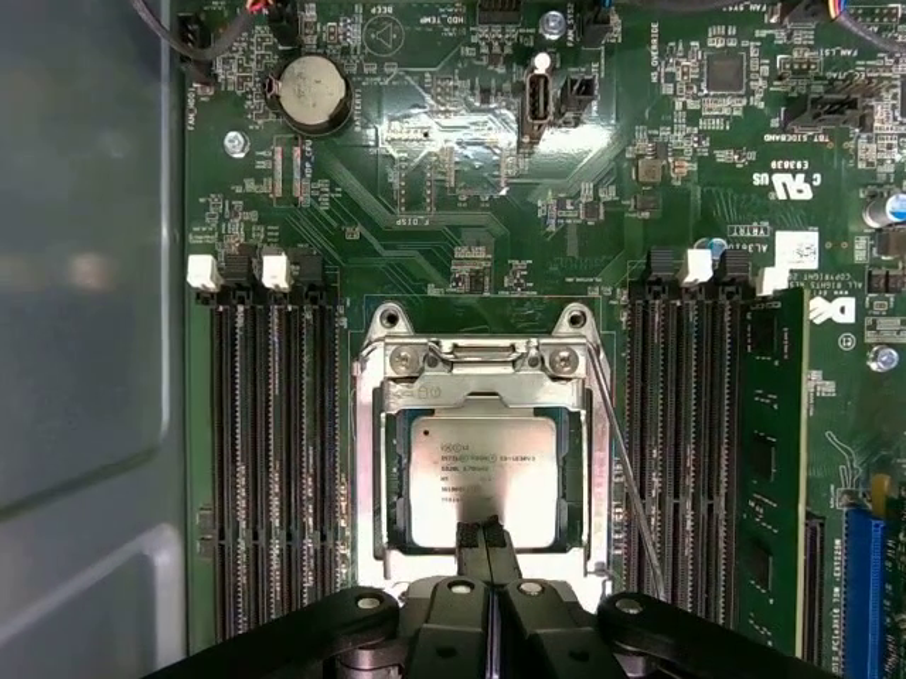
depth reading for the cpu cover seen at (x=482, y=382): 16 cm
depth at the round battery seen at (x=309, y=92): 16 cm
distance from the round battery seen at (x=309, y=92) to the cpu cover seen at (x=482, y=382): 10 cm
